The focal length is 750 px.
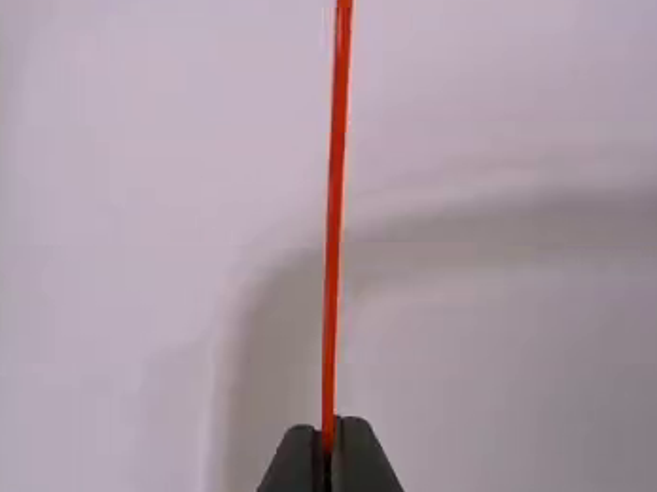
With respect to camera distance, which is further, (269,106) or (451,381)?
(269,106)

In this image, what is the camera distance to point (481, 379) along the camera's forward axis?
22.9cm

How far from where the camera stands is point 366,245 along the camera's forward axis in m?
0.253

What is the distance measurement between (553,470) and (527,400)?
0.067 ft

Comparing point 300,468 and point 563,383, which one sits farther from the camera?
point 563,383

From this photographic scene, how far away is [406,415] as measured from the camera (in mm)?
236

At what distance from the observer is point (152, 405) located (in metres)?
0.276

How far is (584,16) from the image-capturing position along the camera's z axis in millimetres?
238

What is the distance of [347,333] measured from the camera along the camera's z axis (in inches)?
9.79

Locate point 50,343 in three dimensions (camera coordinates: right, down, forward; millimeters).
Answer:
(-112, 39, 301)

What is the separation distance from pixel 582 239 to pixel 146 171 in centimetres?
16.9

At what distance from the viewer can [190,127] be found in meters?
0.293

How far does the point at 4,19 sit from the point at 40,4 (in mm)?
22

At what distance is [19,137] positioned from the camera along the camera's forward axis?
0.329m

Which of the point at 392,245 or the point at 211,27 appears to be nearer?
the point at 392,245

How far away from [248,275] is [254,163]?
4.2 cm

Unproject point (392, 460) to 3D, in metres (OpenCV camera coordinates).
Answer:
(0.020, 0.066, 0.235)
